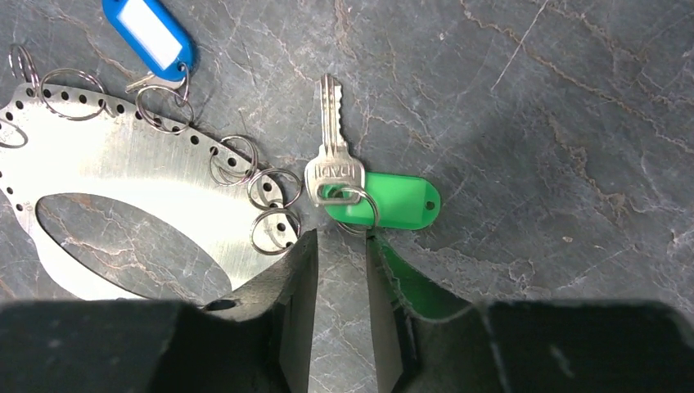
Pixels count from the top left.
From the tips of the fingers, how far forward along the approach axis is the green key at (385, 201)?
About 0.009 m.
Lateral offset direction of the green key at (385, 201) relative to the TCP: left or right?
Right.
